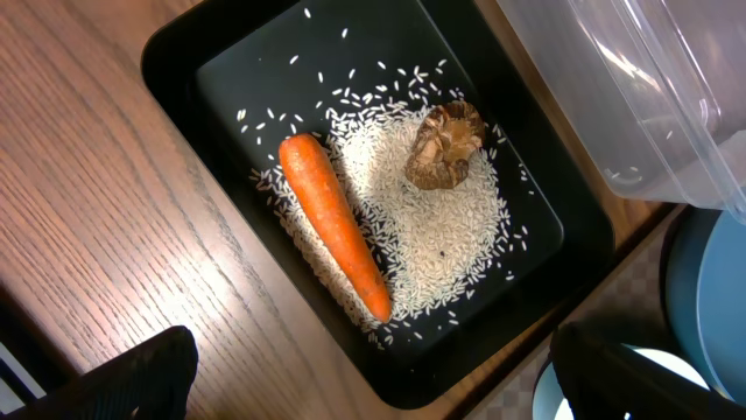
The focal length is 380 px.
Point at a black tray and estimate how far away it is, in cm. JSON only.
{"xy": [211, 79], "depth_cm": 24.5}
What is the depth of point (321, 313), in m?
0.246
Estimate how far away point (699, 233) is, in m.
0.261
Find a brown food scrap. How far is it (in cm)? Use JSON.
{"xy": [449, 139], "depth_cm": 24.6}
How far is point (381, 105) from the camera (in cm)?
25.9
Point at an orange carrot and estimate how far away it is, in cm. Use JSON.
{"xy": [304, 161], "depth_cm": 22.5}
